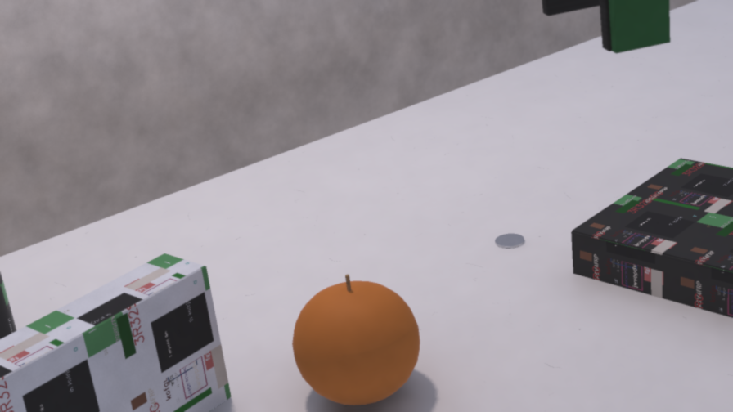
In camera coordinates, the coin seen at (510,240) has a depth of 870 millimeters.
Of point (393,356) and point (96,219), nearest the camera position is point (393,356).
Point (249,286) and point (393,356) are 224 millimeters apart.
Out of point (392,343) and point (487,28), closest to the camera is point (392,343).
